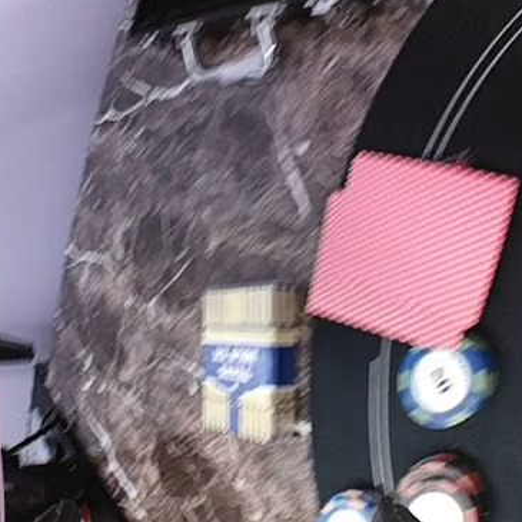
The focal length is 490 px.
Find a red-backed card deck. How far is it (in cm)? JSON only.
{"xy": [415, 229], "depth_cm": 20.9}
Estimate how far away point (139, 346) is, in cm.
42.8
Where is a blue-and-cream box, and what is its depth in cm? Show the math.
Position in the image: (249, 322)
Edge pixels: (250, 285), (250, 439)
Span in pixels = 439 - 285 = 154 px
Physical span ≈ 9.1 cm
Distance from the camera = focal length × physical span / span in pixels = 490 × 9.1 / 154 = 29.0 cm
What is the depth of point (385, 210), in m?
0.22
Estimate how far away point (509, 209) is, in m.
0.18
